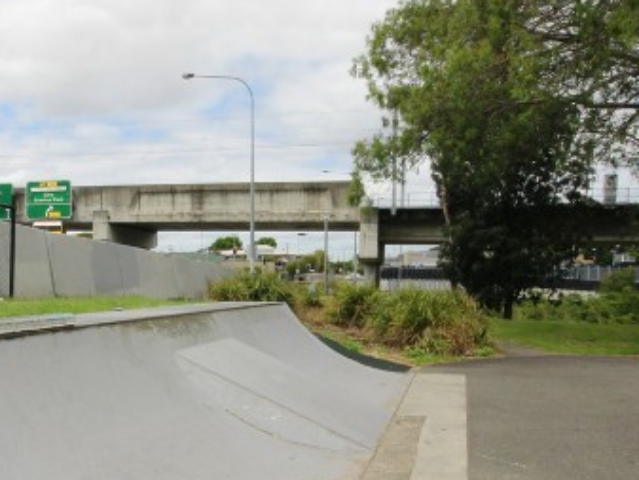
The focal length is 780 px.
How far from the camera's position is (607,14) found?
18.6 metres

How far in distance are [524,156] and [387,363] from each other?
1176 cm

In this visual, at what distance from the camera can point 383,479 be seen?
263 inches

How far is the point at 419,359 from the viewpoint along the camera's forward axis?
16.7 metres

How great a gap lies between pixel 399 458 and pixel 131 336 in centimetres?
279

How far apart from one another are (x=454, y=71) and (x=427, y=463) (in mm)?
13672

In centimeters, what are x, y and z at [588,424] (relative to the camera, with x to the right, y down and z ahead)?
(285, 206, 921)

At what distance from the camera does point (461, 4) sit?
2017 cm

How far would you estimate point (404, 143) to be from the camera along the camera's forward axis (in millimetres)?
21934

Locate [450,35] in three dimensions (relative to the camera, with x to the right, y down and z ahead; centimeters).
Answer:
(284, -471, 2034)

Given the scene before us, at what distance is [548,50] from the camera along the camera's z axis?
19519mm

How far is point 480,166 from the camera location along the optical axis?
2562 centimetres

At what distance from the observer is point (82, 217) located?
4301 centimetres

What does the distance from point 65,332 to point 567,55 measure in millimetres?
17041

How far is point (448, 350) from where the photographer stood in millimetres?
17523

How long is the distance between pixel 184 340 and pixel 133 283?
14330 millimetres

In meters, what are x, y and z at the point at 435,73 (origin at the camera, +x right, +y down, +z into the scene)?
(2.57, -3.93, 20.68)
